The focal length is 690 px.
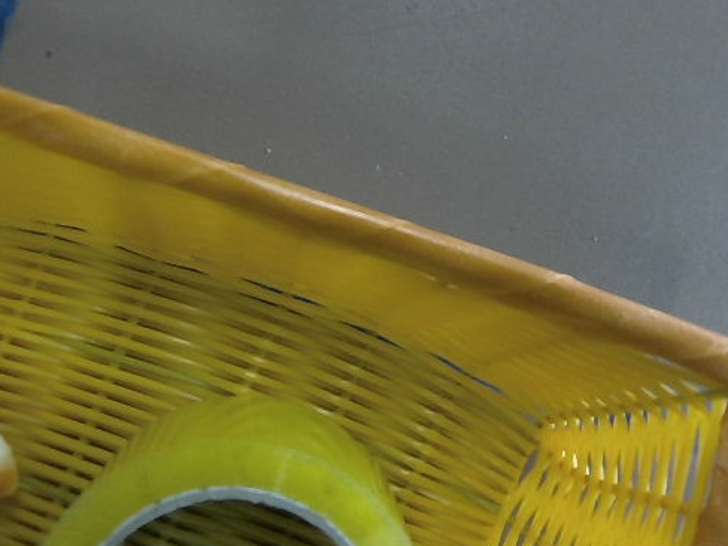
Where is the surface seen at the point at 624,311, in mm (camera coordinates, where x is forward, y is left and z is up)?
(178, -65, -9)

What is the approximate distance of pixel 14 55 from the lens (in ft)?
0.749

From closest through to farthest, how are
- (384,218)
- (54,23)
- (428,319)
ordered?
(384,218) < (428,319) < (54,23)

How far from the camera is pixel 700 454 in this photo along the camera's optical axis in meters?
0.192

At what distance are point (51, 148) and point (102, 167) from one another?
0.013 meters

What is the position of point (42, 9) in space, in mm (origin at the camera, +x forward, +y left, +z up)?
(229, 111, 91)

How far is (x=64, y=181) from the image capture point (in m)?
0.184

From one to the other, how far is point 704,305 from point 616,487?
7.9 cm

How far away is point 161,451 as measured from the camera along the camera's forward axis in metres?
0.177

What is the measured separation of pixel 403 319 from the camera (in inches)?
8.46

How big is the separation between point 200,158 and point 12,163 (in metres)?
0.056

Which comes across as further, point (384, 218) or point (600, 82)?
point (600, 82)

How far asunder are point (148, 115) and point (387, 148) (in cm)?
8.3

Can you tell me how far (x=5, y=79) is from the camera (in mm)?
228

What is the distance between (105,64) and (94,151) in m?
0.081

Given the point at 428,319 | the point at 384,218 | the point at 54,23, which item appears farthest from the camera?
the point at 54,23

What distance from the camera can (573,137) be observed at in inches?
9.64

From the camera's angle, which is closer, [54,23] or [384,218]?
[384,218]

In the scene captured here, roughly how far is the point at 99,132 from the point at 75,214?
5.0 centimetres

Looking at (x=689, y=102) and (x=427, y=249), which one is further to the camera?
(x=689, y=102)

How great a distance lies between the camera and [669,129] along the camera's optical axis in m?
0.248

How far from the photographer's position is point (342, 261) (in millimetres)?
187

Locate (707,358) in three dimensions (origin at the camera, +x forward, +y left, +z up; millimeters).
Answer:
(181, -87, -22)
